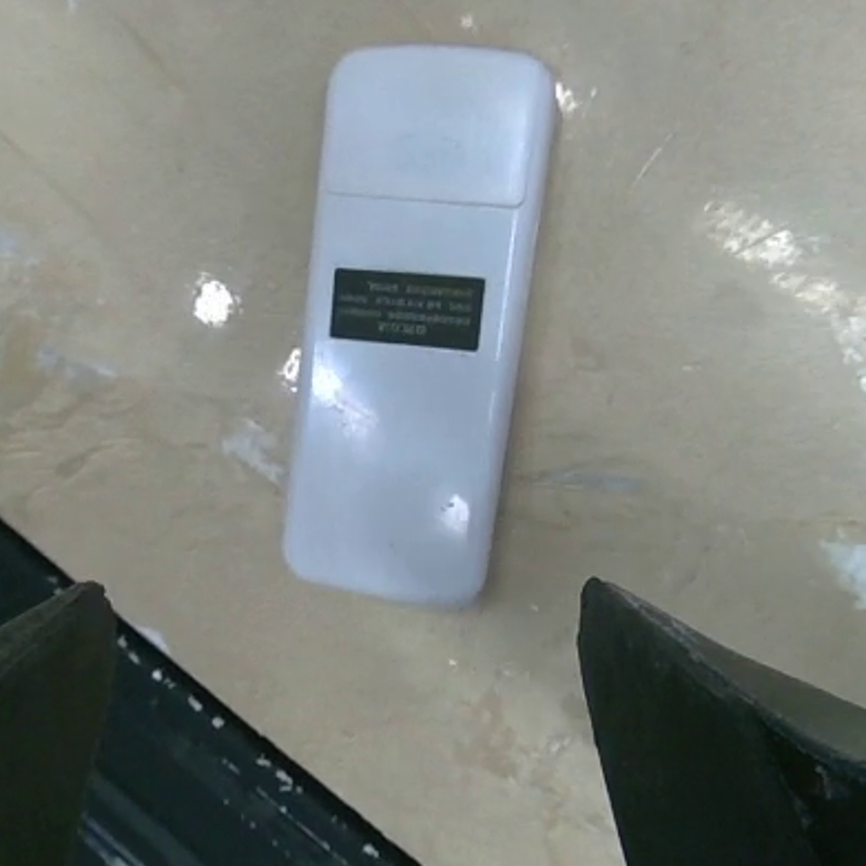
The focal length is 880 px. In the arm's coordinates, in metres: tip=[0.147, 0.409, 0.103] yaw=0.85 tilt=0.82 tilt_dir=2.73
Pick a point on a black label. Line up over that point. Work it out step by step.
Black label: at (382, 306)
Where the gripper would land: (434, 542)
Gap right in the image ≈ -0.012 m
Gap up in the image ≈ 0.057 m
Image right, in the arm's axes = (cos(yaw), sin(yaw)) = (cos(0.85), sin(0.85)) = (0.660, 0.751)
Image up, in the arm's axes = (-sin(yaw), cos(yaw)) = (-0.751, 0.660)
Move = gap right × image right + gap up × image up = -0.012 × (0.660, 0.751) + 0.057 × (-0.751, 0.660) = (-0.051, 0.029) m
New position = tip + move = (0.147, 0.409) + (-0.051, 0.029) = (0.096, 0.438) m
Distance to move = √((-0.051)² + 0.029²) = 0.059 m
Lined up before the move (within 0.02 m)? 0.059 ≥ 0.02, so no
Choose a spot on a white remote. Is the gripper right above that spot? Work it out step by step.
White remote: at (439, 131)
Where the gripper would land: (434, 542)
Gap right in the image ≈ 0.002 m
Gap up in the image ≈ 0.096 m
Image right, in the arm's axes = (cos(yaw), sin(yaw)) = (cos(0.85), sin(0.85)) = (0.660, 0.751)
Image up, in the arm's axes = (-sin(yaw), cos(yaw)) = (-0.751, 0.660)
Move = gap right × image right + gap up × image up = 0.002 × (0.660, 0.751) + 0.096 × (-0.751, 0.660) = (-0.071, 0.065) m
New position = tip + move = (0.147, 0.409) + (-0.071, 0.065) = (0.076, 0.474) m
Distance to move = √((-0.071)² + 0.065²) = 0.096 m
Lined up (within 0.02 m)? 0.096 ≥ 0.02, so no
